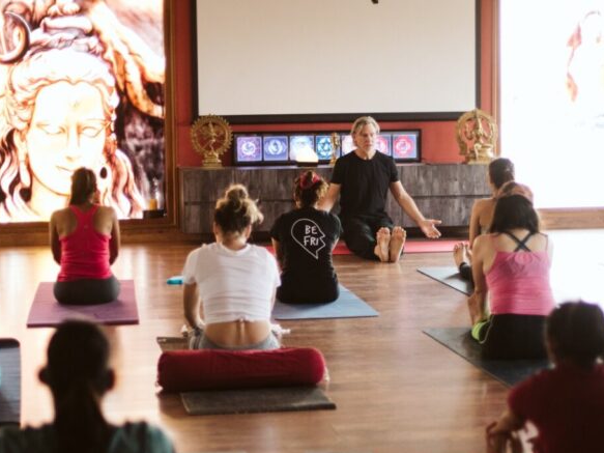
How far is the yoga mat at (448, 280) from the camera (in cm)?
868.0
